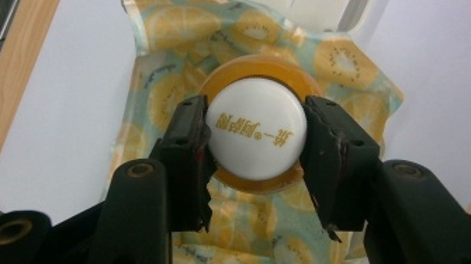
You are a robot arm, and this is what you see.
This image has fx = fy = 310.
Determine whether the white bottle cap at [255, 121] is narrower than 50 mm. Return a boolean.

true

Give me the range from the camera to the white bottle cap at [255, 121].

about 93 mm

